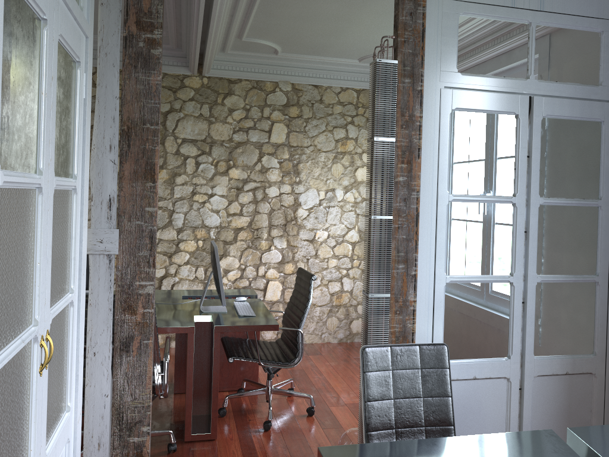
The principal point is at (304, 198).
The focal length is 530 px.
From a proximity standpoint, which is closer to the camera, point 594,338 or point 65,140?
point 65,140

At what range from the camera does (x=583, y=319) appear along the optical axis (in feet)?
9.80

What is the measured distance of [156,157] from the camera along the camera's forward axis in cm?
252

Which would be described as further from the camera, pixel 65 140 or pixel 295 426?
pixel 295 426

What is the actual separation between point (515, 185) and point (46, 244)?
2333 mm

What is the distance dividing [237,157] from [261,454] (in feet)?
9.96

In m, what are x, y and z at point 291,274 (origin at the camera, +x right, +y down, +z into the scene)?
(-0.14, 0.81, 5.62)

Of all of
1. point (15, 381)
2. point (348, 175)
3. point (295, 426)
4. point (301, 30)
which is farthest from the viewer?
point (348, 175)

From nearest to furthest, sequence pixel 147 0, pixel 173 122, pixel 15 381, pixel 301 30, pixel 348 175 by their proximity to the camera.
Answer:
1. pixel 15 381
2. pixel 147 0
3. pixel 301 30
4. pixel 173 122
5. pixel 348 175

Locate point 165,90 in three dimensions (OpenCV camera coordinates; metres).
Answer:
(-1.40, -1.09, 5.30)

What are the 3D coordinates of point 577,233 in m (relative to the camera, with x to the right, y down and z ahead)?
(1.54, 0.19, 2.97)

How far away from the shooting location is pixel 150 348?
253 cm

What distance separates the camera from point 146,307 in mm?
2522

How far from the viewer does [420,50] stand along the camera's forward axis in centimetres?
272

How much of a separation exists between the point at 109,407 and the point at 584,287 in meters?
2.61

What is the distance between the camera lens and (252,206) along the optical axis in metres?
5.52

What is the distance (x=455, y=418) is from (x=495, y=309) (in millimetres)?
618

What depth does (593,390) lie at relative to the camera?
9.87 feet

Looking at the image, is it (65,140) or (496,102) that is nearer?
(65,140)

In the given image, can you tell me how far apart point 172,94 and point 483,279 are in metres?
3.70

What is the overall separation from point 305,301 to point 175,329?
3.06 ft

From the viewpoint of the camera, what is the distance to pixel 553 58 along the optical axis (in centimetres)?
366

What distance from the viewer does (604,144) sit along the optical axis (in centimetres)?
299
